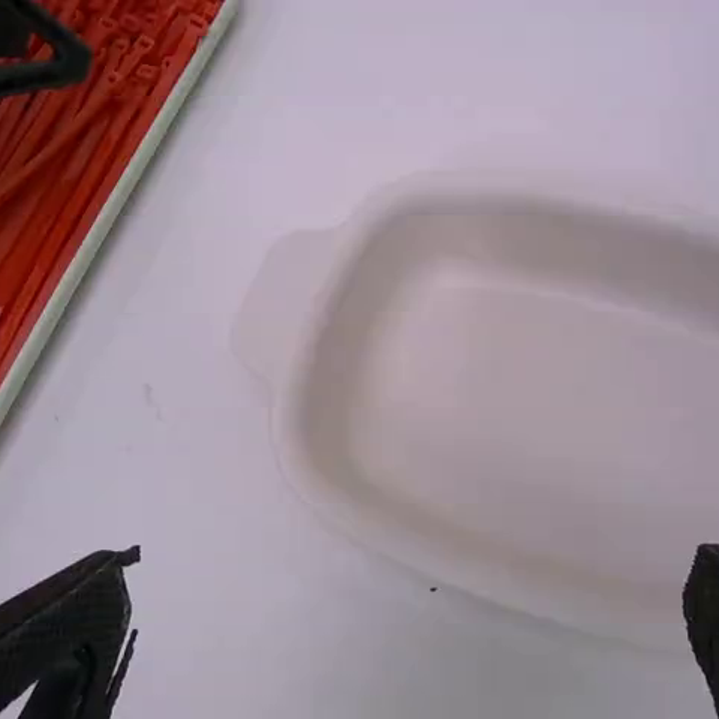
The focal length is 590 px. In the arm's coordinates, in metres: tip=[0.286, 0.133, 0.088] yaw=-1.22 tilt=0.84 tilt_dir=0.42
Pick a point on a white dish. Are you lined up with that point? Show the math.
White dish: pixel (378, 286)
Going straight down, the gripper lands at: (443, 595)
Error right in the image ≈ -0.022 m
Error up in the image ≈ 0.115 m
Image right, in the arm's axes = (cos(yaw), sin(yaw)) = (cos(-1.22), sin(-1.22)) = (0.344, -0.939)
Image up, in the arm's axes = (-sin(yaw), cos(yaw)) = (0.939, 0.344)
Move = error right · image right + error up · image up = -0.022 · (0.344, -0.939) + 0.115 · (0.939, 0.344) = (0.100, 0.060) m
Goal = tip + move = (0.286, 0.133) + (0.100, 0.060) = (0.386, 0.193) m
Length of the move = √(0.100² + 0.060²) = 0.117 m
Lined up (within 0.02 m)? 0.117 ≥ 0.02, so no
